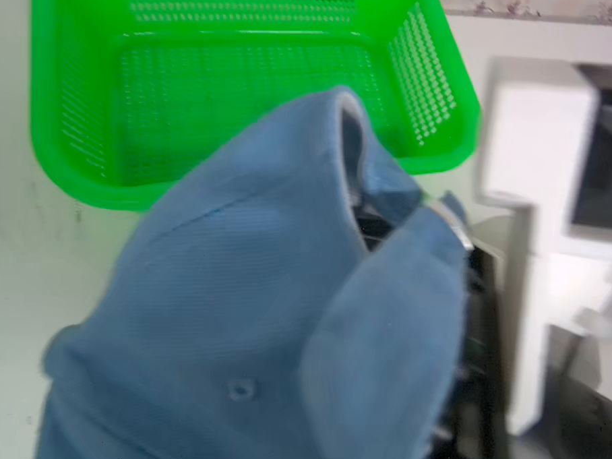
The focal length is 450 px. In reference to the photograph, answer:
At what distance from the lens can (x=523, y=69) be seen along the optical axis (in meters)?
0.098

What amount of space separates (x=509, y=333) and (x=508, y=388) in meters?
0.016

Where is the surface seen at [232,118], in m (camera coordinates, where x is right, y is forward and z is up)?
(-0.074, 0.485, 0.109)

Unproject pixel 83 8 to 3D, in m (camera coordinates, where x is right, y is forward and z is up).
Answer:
(-0.203, 0.443, 0.192)

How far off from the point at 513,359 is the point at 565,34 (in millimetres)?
666

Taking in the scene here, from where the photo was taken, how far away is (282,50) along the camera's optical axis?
0.527 meters

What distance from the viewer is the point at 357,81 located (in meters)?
0.528

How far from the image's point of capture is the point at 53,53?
375 mm

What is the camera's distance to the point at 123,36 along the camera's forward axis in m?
0.491

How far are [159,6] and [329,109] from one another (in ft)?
1.365

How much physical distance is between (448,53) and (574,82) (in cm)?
39.2

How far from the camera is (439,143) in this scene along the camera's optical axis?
452 millimetres

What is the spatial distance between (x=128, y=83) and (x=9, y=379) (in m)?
0.271

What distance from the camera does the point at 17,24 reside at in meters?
0.489

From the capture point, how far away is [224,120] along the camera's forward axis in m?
0.482

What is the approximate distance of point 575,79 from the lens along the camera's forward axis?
0.287 feet

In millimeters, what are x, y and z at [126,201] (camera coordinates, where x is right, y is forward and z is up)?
(-125, 339, 19)

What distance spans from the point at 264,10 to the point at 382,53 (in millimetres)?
144
